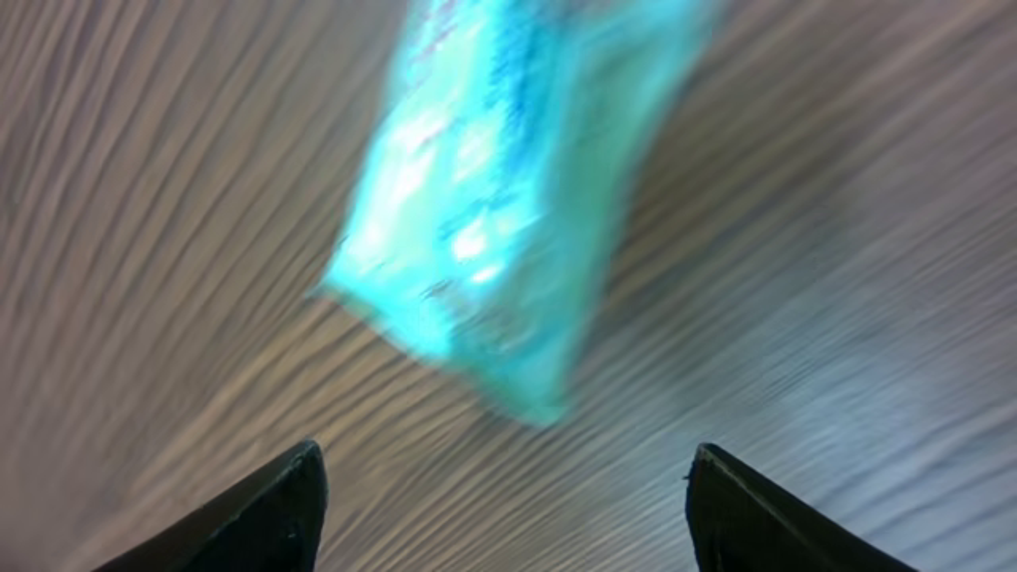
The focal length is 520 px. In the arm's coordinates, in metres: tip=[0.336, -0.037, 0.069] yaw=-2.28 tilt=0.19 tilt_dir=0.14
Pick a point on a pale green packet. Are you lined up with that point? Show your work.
Pale green packet: at (531, 88)
Spot straight below the gripper: (539, 321)
Gap right in the image ≈ -0.004 m
Gap up in the image ≈ 0.071 m
Image right, in the arm's axes = (cos(yaw), sin(yaw)) = (cos(-2.28), sin(-2.28)) = (-0.651, -0.759)
Image up, in the arm's axes = (-sin(yaw), cos(yaw)) = (0.759, -0.651)
Move = gap right × image right + gap up × image up = -0.004 × (-0.651, -0.759) + 0.071 × (0.759, -0.651) = (0.056, -0.043) m
Target = tip + move = (0.336, -0.037) + (0.056, -0.043) = (0.392, -0.080) m
Distance to move = √(0.056² + (-0.043)²) = 0.071 m
Lined up (within 0.02 m)? 0.071 ≥ 0.02, so no
